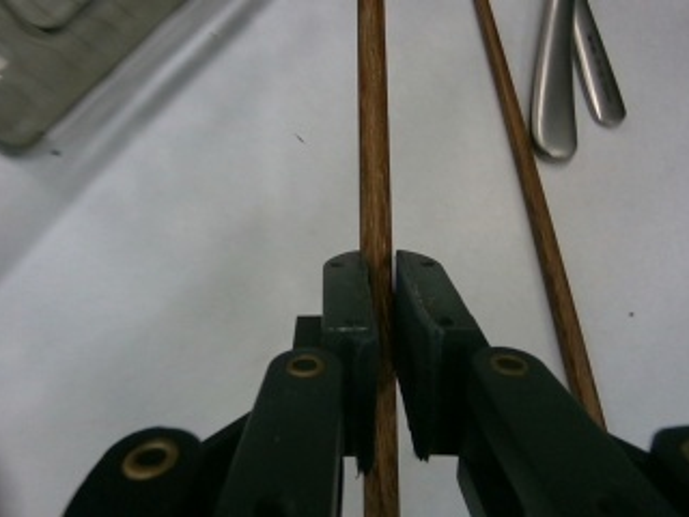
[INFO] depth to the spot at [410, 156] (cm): 17
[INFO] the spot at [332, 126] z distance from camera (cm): 17
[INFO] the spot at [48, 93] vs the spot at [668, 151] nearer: spot at [48, 93]
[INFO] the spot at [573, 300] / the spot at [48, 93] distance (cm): 19
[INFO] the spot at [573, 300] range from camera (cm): 17
